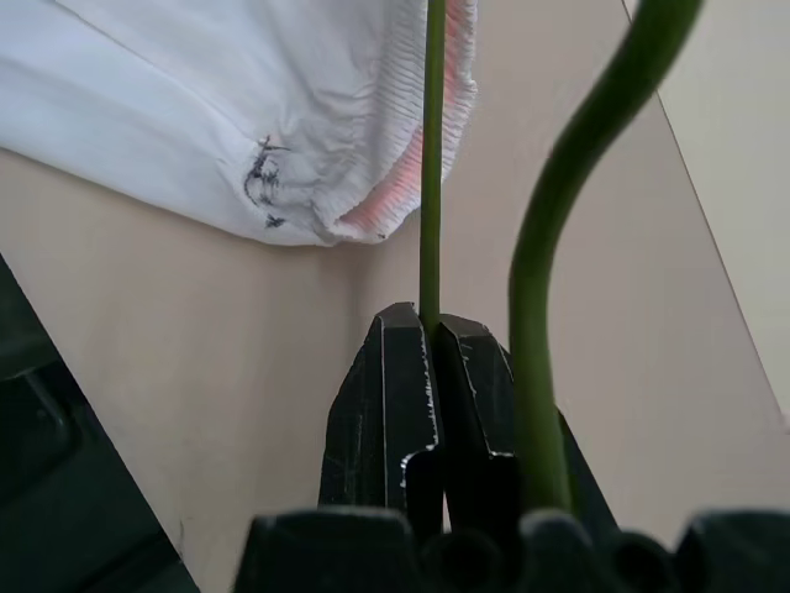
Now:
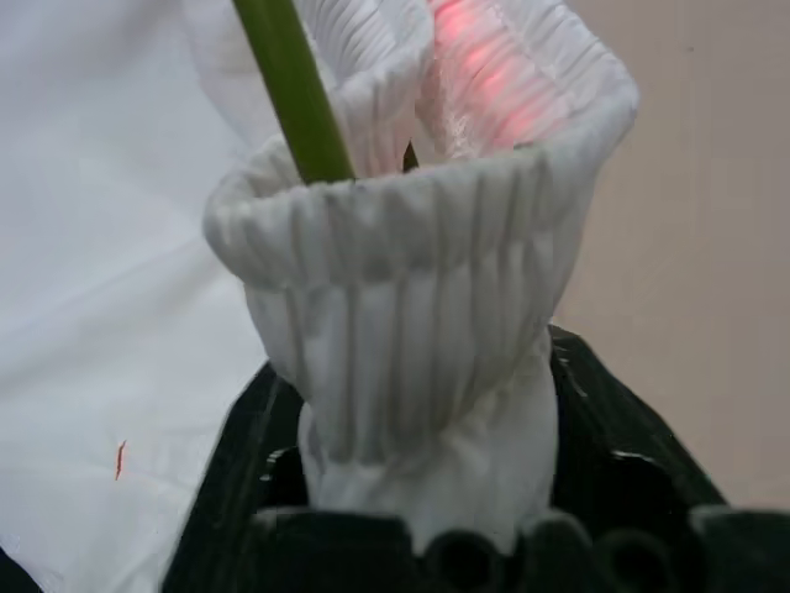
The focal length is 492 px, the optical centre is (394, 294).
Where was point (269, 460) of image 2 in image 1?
on the gripper
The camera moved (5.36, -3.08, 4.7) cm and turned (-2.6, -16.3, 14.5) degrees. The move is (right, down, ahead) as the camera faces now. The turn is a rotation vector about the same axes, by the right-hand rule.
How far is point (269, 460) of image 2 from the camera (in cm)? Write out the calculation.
In image 1: it moves with the camera, so can't triangulate
Depth ≈ 5.9 cm
